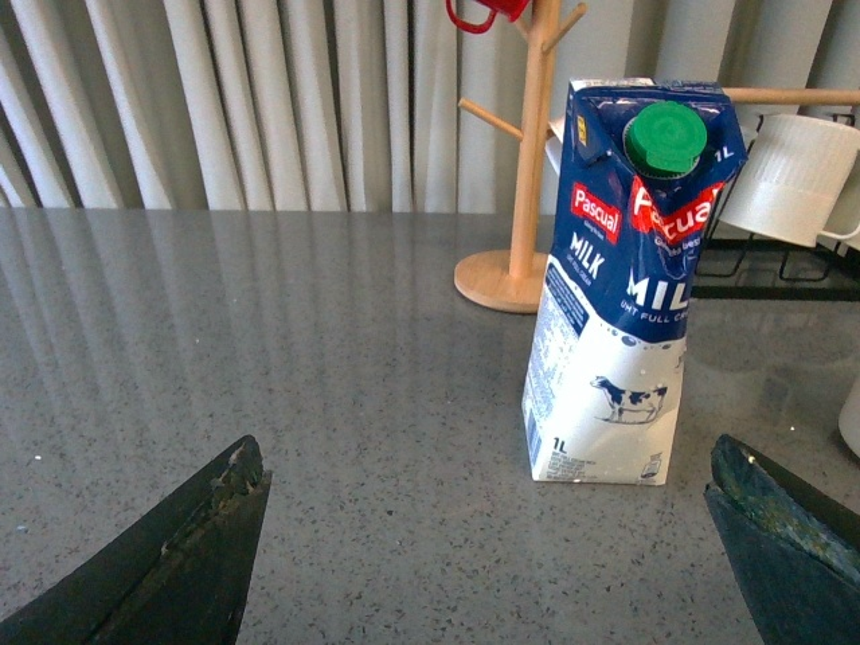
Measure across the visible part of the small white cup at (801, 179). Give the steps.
True size ~ 9.8 cm
Edge pixels: (785, 241), (818, 119)
Apparent size = sqrt((818 - 785)**2 + (241 - 119)**2) = 126 px
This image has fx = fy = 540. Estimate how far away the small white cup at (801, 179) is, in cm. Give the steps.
Distance from the camera = focal length * true size / apparent size = 540 * 9.8 / 126 = 42.0 cm
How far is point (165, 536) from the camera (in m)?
0.071
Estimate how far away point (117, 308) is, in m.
0.480
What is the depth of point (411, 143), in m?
0.689
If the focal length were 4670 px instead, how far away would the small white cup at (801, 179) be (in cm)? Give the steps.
Distance from the camera = focal length * true size / apparent size = 4670 * 9.8 / 126 = 363.2 cm
